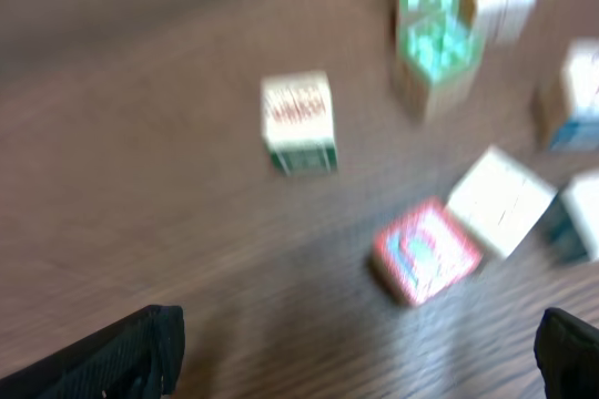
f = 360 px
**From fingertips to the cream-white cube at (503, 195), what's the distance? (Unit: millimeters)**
81

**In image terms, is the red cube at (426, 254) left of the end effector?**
No.

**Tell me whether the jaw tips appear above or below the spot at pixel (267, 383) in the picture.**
Above.

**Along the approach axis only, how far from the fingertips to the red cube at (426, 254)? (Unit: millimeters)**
40

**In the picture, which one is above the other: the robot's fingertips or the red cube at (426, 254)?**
The red cube at (426, 254).

